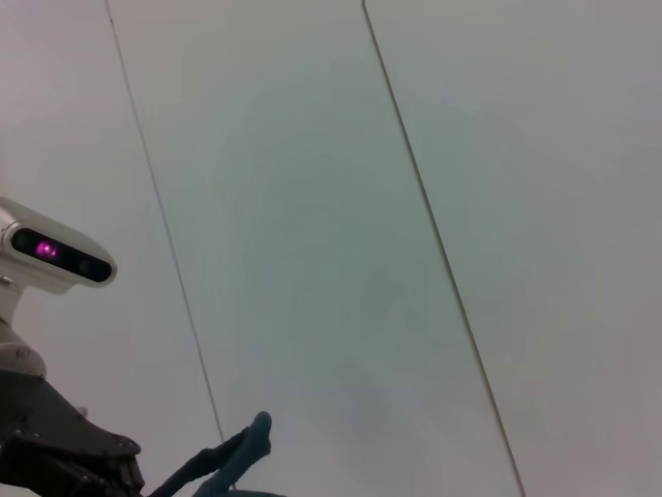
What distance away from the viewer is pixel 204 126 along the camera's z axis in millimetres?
722

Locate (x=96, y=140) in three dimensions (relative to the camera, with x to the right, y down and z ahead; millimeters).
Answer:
(-334, -153, 873)

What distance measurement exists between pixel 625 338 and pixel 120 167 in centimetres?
65.3

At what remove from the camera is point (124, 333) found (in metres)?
0.865

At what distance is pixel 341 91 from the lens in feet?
1.952

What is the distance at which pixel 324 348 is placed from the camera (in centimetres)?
63.2

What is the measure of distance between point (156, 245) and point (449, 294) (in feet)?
1.383

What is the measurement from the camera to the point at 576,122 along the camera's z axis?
0.474 metres

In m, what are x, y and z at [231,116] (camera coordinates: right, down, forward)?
(-0.118, -0.148, 0.693)

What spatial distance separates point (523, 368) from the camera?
0.508m

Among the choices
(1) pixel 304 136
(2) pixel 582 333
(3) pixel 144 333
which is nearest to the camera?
(2) pixel 582 333

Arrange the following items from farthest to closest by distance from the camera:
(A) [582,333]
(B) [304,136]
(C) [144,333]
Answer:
(C) [144,333]
(B) [304,136]
(A) [582,333]

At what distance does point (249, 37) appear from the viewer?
0.666 meters

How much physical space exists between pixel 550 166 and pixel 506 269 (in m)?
0.089

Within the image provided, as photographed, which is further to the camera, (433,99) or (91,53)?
(91,53)

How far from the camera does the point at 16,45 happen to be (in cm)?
100.1

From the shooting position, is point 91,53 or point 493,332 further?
point 91,53

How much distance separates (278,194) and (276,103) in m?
0.094

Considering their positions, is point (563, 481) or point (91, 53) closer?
point (563, 481)

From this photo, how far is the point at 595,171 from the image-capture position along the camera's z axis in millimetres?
467

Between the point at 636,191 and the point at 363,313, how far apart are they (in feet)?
0.852

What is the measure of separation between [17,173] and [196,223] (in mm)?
463

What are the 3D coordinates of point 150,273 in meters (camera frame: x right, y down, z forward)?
(-0.244, 0.030, 0.816)
